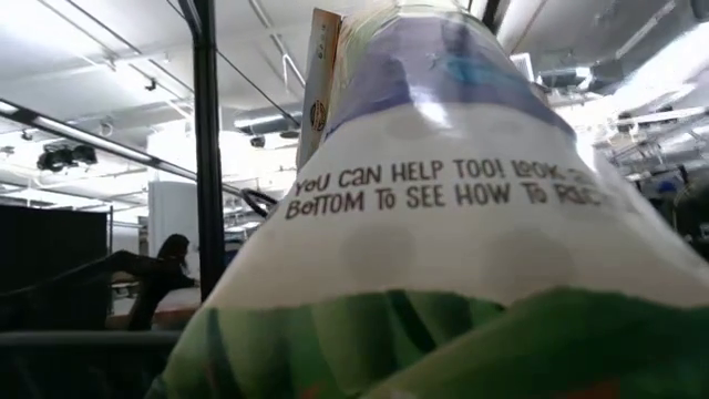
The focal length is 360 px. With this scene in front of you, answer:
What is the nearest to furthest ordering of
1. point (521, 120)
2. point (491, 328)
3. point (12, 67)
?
point (491, 328) < point (521, 120) < point (12, 67)

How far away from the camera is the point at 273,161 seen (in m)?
3.43

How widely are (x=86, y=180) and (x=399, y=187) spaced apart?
4.30 m

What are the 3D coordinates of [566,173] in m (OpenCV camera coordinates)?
(0.035, -0.005, 0.060)

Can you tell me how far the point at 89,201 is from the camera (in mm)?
3522

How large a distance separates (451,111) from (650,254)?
4.1 cm

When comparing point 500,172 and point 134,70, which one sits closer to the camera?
point 500,172

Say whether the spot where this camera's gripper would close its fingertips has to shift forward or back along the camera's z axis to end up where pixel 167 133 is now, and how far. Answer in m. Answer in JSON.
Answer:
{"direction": "forward", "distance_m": 3.230}

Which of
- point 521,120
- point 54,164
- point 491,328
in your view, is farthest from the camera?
point 54,164

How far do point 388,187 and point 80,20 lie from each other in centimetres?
278.6

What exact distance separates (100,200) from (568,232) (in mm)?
4339

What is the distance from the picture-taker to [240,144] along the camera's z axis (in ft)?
11.19

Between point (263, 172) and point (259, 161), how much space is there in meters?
0.11

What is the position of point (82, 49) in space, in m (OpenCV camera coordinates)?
(-1.747, -0.971, 2.250)

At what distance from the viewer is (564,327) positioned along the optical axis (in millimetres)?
48

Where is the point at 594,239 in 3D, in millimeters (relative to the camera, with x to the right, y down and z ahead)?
(34, 5, 52)

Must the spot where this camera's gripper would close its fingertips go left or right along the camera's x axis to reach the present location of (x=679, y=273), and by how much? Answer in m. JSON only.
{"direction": "right", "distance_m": 0.034}

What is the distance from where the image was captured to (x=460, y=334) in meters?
0.05

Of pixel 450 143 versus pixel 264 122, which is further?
pixel 264 122

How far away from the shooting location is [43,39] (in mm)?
2153

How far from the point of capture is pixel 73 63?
7.767 feet

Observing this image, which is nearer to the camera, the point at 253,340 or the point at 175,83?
the point at 253,340

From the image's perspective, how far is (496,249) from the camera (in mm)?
52

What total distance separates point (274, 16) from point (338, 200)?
7.950 ft

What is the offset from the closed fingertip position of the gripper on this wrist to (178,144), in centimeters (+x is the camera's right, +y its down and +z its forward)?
(-168.9, -56.4, 322.5)

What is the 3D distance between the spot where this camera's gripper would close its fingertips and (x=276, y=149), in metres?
3.47

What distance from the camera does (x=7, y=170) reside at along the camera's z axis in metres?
3.24
